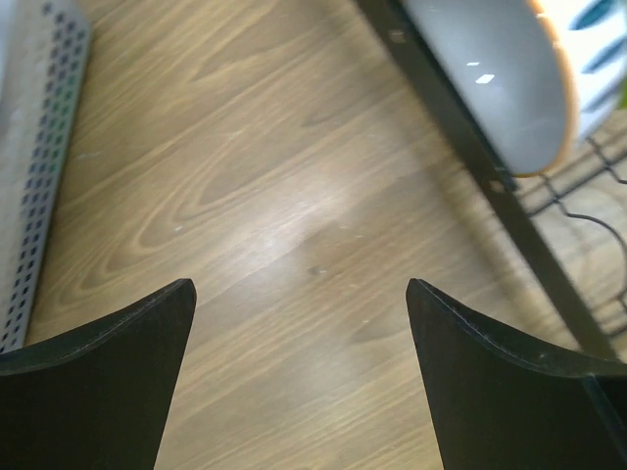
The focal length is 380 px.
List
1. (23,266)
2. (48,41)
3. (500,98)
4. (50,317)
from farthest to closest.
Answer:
(50,317) → (23,266) → (48,41) → (500,98)

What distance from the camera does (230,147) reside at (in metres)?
0.275

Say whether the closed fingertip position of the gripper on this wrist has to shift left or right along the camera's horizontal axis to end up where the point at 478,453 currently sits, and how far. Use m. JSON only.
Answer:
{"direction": "right", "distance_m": 0.043}

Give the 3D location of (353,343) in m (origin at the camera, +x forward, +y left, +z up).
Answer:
(0.276, -0.027, -0.074)

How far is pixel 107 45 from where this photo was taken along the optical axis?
0.280 m

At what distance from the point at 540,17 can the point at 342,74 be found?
149 mm

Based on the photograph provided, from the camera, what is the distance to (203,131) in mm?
277

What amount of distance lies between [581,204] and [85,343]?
0.282 metres

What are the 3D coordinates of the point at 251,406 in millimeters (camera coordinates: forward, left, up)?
(291, 49, -127)

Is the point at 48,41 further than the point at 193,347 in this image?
No

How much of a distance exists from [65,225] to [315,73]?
8.84 inches

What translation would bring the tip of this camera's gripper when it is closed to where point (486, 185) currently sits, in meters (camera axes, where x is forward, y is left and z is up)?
(0.064, -0.101, 0.049)

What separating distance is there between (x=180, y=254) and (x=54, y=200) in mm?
107

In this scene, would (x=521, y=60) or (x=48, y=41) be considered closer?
(x=521, y=60)

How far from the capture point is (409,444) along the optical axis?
10.91 inches

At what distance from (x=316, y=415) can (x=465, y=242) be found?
0.166 m

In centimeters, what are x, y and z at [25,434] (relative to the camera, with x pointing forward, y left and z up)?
(6.5, 4.9, -3.3)

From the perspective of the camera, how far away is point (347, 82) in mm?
261

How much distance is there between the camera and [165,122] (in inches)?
11.02

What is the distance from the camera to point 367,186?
0.870 ft

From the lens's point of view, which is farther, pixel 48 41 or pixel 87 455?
pixel 48 41

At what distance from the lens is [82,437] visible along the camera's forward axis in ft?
0.261

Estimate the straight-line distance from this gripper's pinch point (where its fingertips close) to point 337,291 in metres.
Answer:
0.128

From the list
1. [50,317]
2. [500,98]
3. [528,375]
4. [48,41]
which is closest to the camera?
[528,375]

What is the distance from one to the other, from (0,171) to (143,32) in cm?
13.9

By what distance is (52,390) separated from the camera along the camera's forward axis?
0.070 m

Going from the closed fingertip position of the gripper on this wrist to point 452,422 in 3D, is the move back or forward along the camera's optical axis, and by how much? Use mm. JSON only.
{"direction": "back", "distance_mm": 46}
